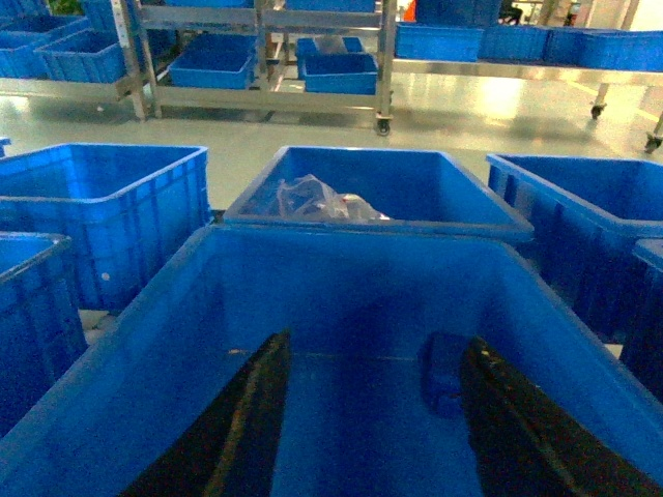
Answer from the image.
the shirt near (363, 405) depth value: Not found
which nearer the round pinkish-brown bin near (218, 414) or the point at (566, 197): Not visible
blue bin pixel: (580, 343)
